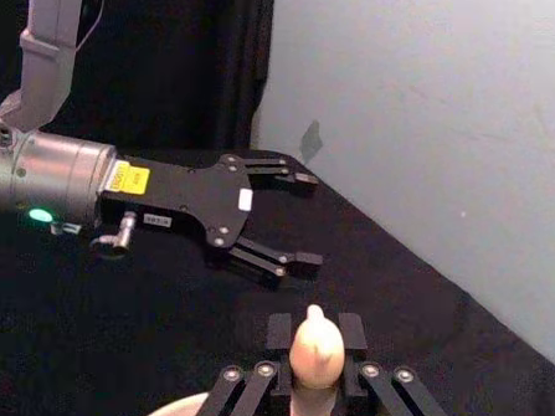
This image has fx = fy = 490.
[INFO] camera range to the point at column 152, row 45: 862 mm
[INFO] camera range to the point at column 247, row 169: 368 mm
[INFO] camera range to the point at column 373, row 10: 638 mm
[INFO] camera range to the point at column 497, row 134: 480 mm
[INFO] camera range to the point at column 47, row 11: 223 mm
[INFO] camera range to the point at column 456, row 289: 525 mm
